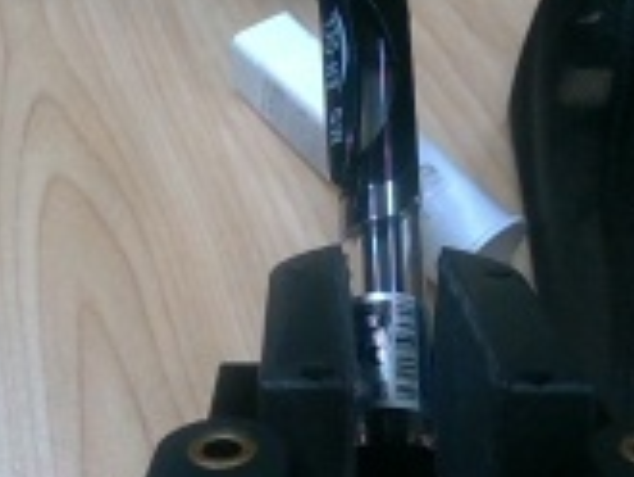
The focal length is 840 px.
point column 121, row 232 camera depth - 20.7 cm
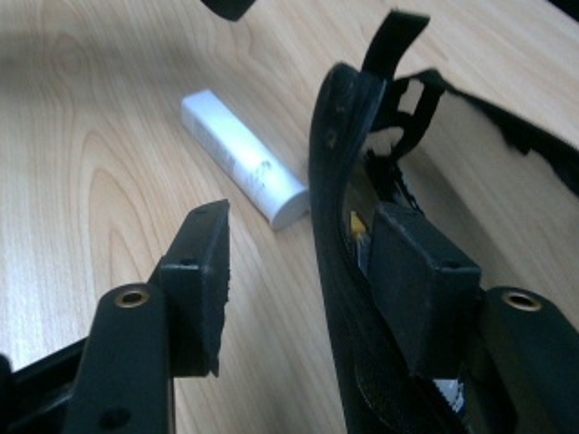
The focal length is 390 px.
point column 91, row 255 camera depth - 17.2 cm
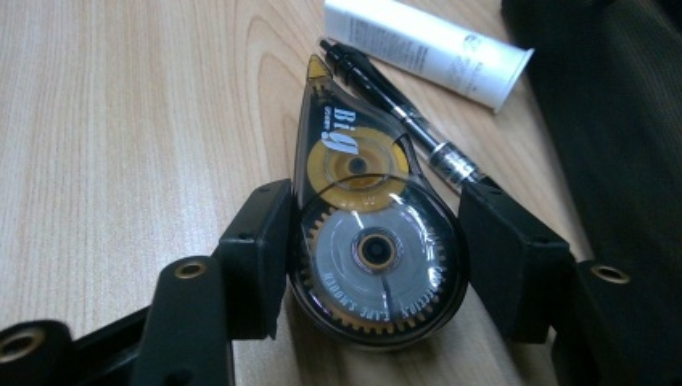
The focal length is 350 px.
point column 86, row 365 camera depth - 6.0 cm
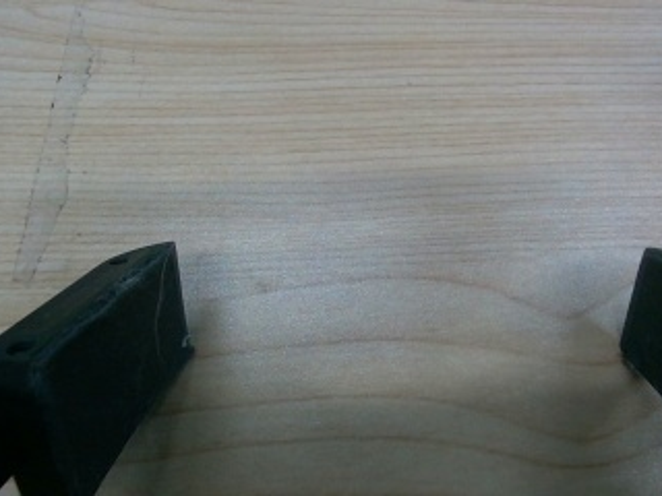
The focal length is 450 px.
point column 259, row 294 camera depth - 10.1 cm
